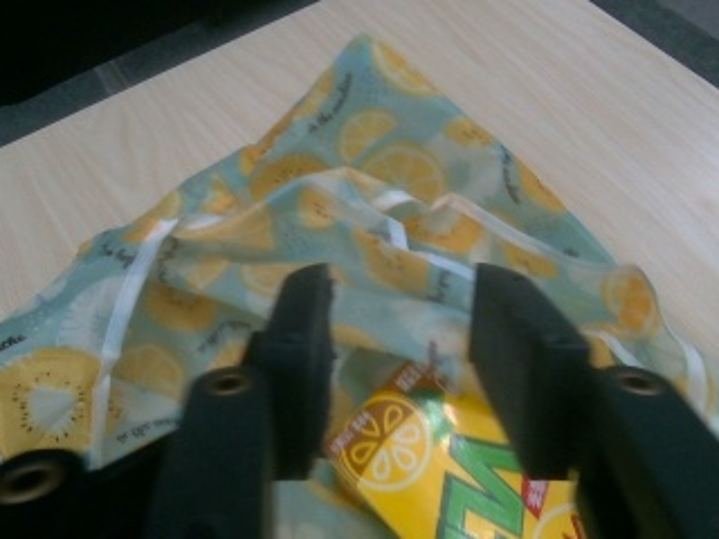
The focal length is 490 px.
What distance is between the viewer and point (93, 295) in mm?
215

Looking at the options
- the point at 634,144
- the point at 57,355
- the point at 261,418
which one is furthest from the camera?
the point at 634,144

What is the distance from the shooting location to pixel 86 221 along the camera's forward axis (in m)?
0.294

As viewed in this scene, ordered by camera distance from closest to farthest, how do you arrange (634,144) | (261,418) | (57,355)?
(261,418) < (57,355) < (634,144)

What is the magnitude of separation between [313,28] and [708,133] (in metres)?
0.279

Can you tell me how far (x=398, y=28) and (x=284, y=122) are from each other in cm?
15.4

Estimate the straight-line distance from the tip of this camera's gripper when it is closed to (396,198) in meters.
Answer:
0.140

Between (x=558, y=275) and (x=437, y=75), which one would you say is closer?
(x=558, y=275)

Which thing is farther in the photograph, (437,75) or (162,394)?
(437,75)

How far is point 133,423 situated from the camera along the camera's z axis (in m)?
0.234

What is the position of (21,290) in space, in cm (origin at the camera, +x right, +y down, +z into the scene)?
(-19.2, 1.2, 27.5)

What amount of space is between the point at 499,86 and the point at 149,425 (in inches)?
11.72

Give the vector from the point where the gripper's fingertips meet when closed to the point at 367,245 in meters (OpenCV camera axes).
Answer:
(-0.004, -0.017, 0.114)

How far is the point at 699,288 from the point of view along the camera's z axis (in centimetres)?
26.3

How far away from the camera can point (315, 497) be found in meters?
0.220

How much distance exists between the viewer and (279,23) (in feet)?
1.210

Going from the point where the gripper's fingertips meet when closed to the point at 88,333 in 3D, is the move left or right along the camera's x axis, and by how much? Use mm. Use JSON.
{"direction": "left", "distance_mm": 124}

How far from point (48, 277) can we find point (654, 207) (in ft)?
1.164

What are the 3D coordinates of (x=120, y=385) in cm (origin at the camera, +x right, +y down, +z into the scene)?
(-11.9, 5.8, 24.2)

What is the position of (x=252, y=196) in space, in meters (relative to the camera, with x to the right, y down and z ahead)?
(-0.059, -0.040, 0.268)

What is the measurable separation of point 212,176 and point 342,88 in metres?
0.092

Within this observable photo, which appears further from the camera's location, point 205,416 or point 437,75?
point 437,75

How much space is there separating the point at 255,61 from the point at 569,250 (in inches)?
9.88

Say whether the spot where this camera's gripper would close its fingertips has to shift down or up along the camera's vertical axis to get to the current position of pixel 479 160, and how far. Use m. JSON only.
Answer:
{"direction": "up", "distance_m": 0.064}

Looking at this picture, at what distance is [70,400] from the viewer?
19.7 cm

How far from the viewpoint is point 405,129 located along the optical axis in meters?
0.256

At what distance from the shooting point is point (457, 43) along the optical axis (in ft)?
1.155
